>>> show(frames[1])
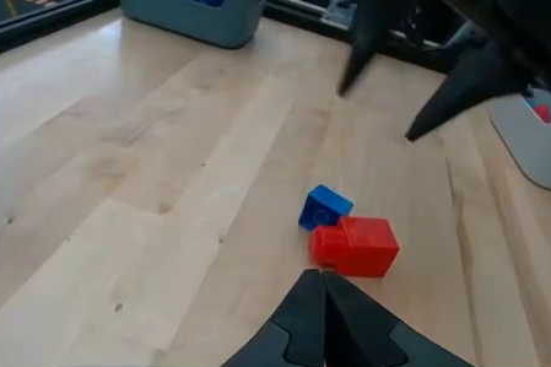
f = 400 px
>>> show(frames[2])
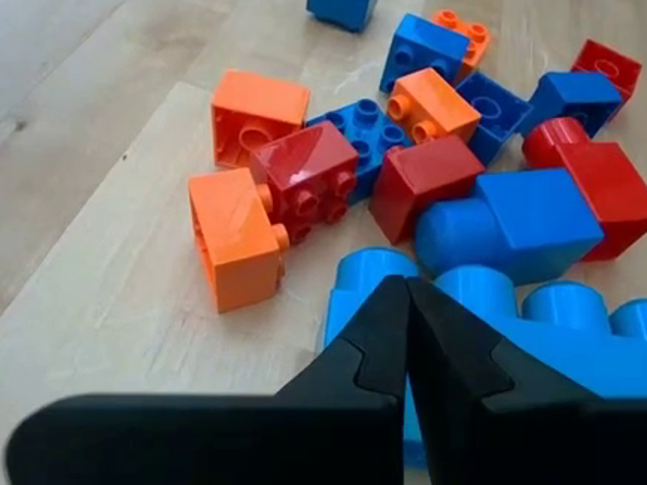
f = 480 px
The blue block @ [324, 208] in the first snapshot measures 2.7 cm across.
